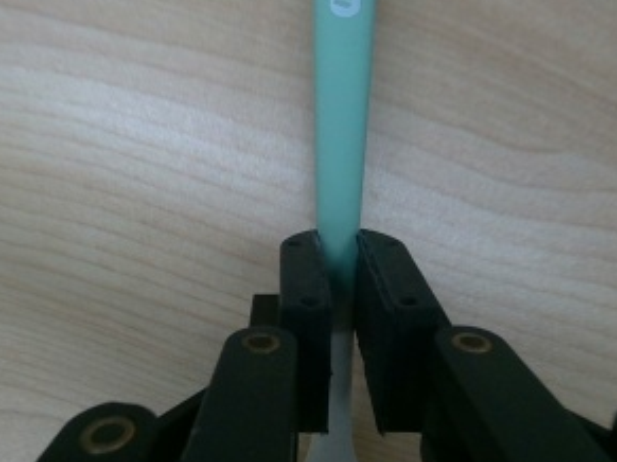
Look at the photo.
the spot at pixel (386, 335) camera distance ... 76 millimeters
the spot at pixel (177, 318) z distance from camera ... 129 millimeters
the spot at pixel (338, 18) / the spot at pixel (230, 85) distance ... 57 millimeters
closer one (the spot at pixel (240, 32), the spot at pixel (376, 253)) ... the spot at pixel (376, 253)
depth excess of the spot at pixel (230, 85) over the spot at pixel (338, 18) ... 50 millimeters
the spot at pixel (384, 238) distance from viewpoint ... 99 millimeters
true distance the spot at pixel (386, 335) to the spot at pixel (240, 32) ... 98 millimeters
